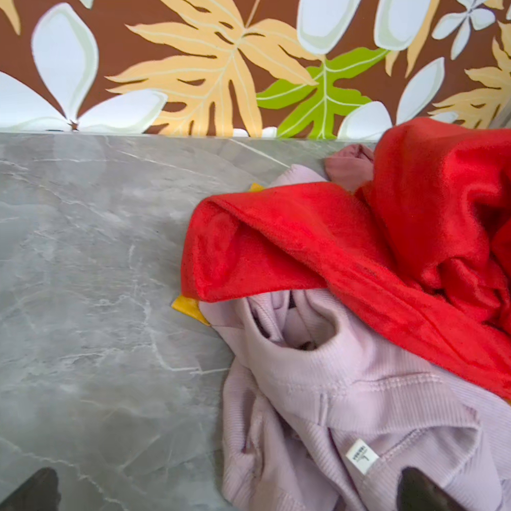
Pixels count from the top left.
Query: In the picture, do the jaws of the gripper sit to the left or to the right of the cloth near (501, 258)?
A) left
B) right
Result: A
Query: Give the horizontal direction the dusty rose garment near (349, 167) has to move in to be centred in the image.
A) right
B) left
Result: B
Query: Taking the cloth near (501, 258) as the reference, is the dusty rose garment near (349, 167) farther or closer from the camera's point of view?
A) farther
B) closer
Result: A
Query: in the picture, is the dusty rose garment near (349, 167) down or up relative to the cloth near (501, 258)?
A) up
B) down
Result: A
